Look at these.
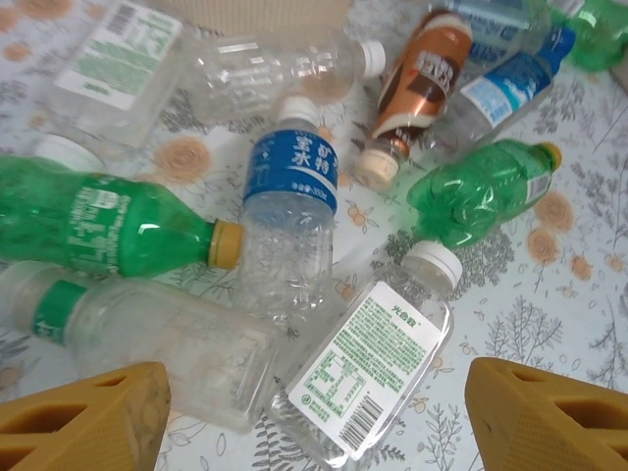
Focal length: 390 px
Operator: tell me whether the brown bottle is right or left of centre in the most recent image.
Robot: right
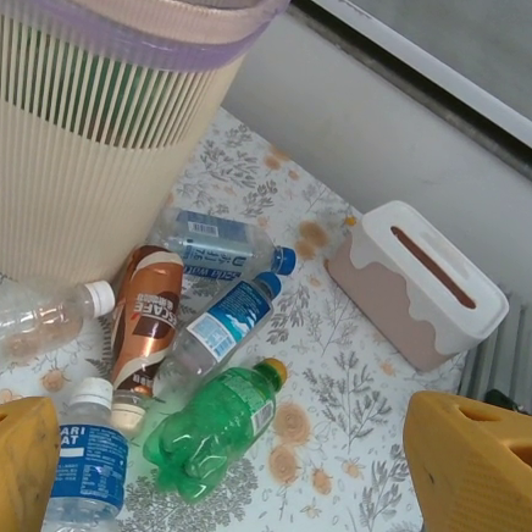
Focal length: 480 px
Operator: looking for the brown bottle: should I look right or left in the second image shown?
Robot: left
